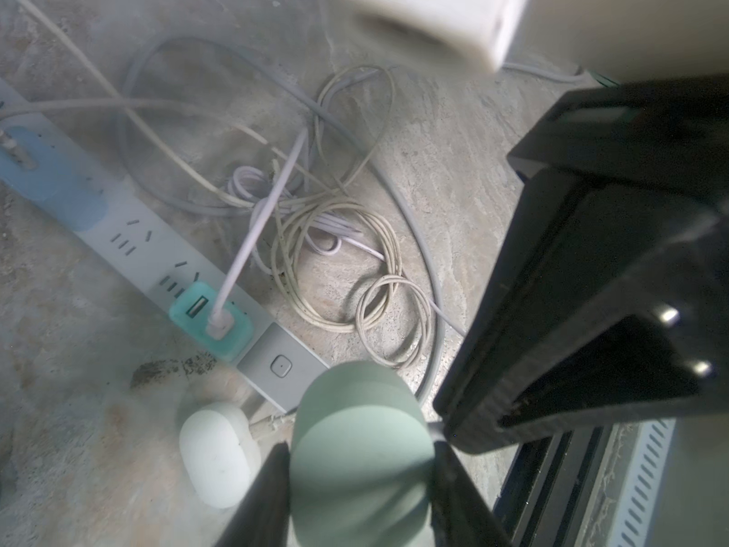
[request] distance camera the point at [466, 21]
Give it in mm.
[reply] 47
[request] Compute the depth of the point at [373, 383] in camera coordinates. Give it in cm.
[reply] 8.8
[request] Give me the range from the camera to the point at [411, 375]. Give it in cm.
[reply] 27.1
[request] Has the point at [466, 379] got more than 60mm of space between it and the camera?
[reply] Yep.
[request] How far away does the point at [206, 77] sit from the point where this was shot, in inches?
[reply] 11.3
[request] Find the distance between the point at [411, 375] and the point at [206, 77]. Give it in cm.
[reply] 31.9
